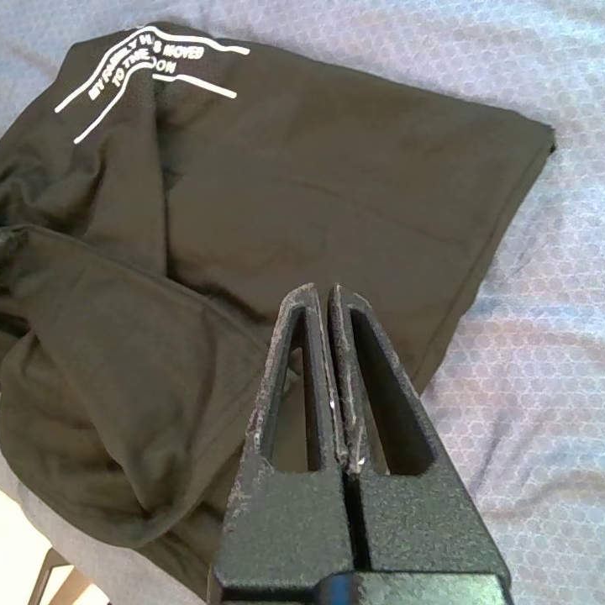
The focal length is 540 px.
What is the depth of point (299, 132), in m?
0.312
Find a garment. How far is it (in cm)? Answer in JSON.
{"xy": [220, 170], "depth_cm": 32.8}
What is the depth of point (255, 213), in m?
0.315
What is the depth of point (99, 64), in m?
0.368
